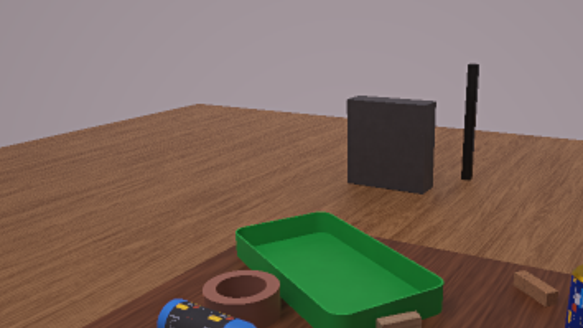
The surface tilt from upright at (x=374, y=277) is 90°.
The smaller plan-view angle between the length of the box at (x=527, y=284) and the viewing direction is 16°.
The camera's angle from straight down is 75°.
